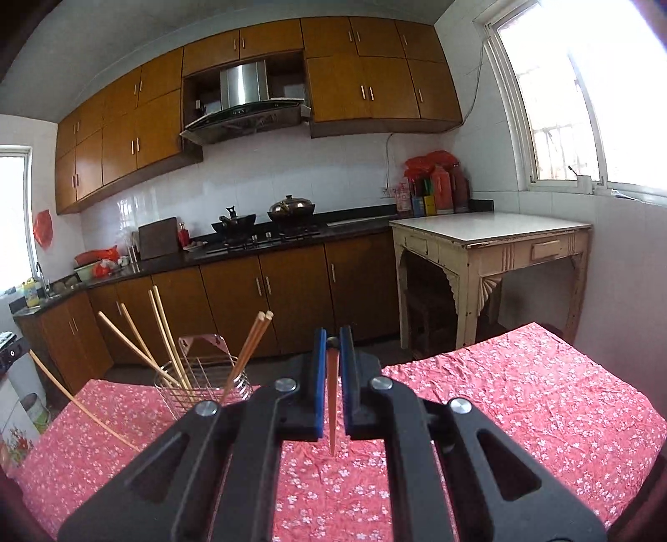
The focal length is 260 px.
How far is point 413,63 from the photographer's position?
1322 mm

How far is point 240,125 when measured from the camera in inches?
56.16

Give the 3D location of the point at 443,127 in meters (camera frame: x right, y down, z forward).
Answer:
(0.855, -1.117, 1.617)

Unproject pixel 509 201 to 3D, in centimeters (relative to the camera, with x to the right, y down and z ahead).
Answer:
(109.0, -43.8, 126.4)

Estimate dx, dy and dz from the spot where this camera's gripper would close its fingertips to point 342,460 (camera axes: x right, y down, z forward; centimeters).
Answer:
(1.2, 21.4, 14.6)

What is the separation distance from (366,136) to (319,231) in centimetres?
89.8

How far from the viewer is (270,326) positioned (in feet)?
4.859

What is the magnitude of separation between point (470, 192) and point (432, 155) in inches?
16.01

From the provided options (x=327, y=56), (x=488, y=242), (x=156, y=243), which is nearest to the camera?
(x=488, y=242)

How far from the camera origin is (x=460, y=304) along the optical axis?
73.3cm

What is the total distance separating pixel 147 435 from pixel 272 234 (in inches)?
53.62

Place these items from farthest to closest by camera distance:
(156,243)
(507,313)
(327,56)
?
1. (156,243)
2. (507,313)
3. (327,56)

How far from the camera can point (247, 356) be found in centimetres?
27.0

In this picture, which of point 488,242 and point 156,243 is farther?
point 156,243

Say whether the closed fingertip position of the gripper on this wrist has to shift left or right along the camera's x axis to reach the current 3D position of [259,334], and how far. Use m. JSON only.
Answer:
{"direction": "left", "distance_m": 0.078}

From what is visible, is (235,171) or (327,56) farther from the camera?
(235,171)

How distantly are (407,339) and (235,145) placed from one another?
184.6 centimetres

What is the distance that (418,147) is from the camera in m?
1.836

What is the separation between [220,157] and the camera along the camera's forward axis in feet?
5.582

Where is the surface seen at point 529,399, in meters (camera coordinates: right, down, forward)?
(0.322, 0.208, 0.286)

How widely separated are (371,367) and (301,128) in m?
1.994

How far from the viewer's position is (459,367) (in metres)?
0.418

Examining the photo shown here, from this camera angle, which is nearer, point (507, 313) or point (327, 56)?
point (327, 56)

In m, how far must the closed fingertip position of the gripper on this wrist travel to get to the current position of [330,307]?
1.375

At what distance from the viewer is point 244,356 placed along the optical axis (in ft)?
0.882

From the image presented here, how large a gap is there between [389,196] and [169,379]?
1908 millimetres

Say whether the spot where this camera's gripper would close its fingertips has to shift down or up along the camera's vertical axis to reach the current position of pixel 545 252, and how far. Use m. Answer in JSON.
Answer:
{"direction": "up", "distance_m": 0.104}
